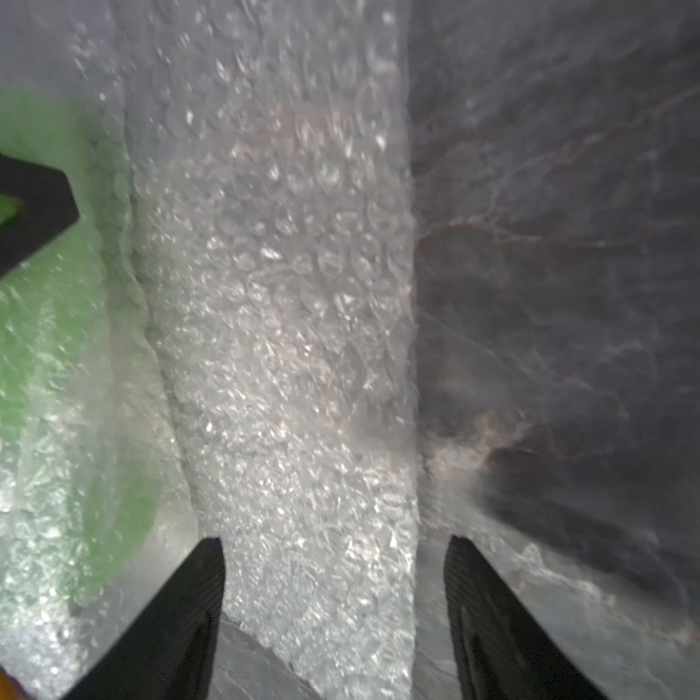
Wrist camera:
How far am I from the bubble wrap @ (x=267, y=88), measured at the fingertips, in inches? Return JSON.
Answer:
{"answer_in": 4.6}
